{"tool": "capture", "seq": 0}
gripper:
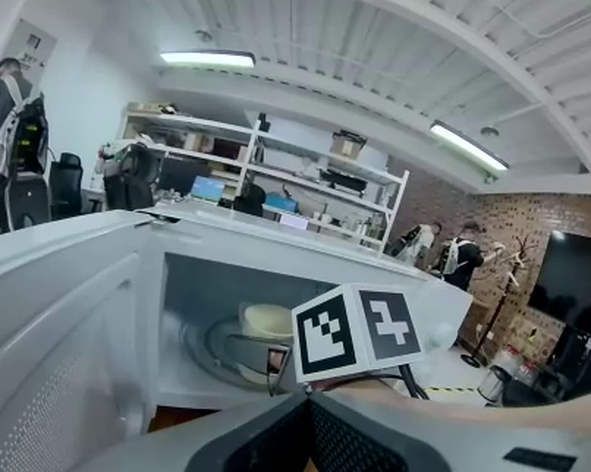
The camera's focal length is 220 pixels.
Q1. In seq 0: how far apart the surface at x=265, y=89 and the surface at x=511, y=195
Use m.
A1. 3.95 m

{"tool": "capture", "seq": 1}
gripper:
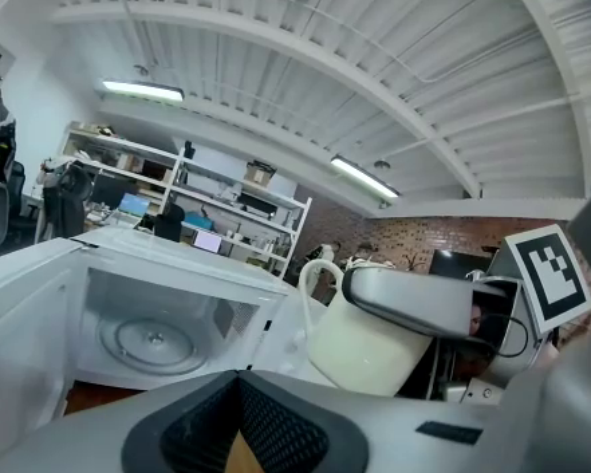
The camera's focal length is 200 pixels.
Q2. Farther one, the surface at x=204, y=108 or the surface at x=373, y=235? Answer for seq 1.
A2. the surface at x=373, y=235

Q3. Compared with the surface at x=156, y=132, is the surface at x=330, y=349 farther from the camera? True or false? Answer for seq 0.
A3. false

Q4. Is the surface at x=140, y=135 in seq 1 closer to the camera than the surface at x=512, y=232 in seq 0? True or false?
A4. false

